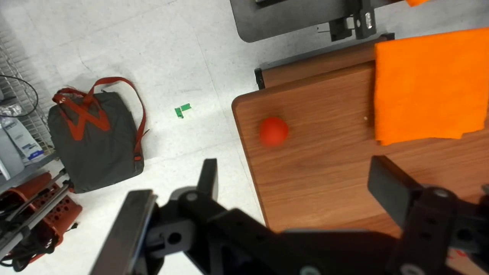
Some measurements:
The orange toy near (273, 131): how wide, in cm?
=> 4.5 centimeters
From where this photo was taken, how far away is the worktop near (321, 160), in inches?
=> 17.7 inches
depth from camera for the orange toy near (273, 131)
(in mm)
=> 397 millimeters
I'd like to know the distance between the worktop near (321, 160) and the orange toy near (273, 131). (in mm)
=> 107 millimeters
